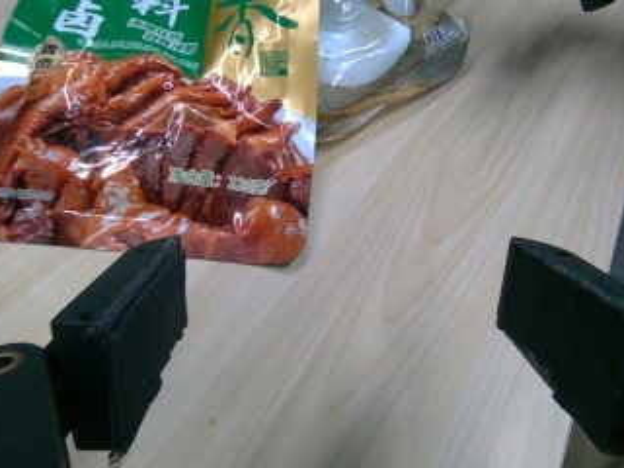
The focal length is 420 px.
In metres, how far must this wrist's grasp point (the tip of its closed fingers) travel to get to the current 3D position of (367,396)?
0.057

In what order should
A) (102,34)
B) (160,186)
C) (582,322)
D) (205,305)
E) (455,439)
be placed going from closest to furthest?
1. (582,322)
2. (455,439)
3. (205,305)
4. (160,186)
5. (102,34)

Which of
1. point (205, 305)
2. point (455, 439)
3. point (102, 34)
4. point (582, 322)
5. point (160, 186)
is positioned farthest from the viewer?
point (102, 34)

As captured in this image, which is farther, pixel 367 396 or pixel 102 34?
pixel 102 34

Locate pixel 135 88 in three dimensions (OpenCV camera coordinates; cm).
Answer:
(-8.3, -6.9, 19.8)

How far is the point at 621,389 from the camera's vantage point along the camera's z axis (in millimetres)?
66

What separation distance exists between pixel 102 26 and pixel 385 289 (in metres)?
0.187

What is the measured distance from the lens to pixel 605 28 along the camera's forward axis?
12.23 inches

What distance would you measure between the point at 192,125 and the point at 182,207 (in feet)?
0.130

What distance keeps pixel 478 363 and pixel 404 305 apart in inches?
1.30

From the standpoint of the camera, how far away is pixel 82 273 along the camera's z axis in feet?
0.554

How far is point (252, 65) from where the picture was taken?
206 mm

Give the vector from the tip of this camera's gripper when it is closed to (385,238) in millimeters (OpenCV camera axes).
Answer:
(24, -5, 71)

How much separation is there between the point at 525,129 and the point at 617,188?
0.177ft

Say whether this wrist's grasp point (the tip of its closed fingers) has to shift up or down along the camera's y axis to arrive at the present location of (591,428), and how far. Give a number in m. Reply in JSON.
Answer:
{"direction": "down", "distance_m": 0.025}

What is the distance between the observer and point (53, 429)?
4.8 centimetres

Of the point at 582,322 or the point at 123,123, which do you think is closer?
the point at 582,322

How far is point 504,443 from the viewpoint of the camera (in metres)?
0.136

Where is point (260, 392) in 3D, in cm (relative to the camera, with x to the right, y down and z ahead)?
(-1.8, 5.4, 14.3)

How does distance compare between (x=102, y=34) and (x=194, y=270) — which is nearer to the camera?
(x=194, y=270)

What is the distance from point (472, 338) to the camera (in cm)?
15.8

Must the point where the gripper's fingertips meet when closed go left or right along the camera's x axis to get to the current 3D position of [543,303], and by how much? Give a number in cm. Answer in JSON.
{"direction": "right", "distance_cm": 3.7}

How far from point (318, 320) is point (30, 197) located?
13.6 cm

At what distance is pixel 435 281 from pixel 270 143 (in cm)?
9.5

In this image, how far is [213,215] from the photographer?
18.1cm

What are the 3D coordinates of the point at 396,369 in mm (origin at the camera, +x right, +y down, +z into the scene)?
(30, 48, 149)

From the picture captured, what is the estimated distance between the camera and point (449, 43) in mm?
246
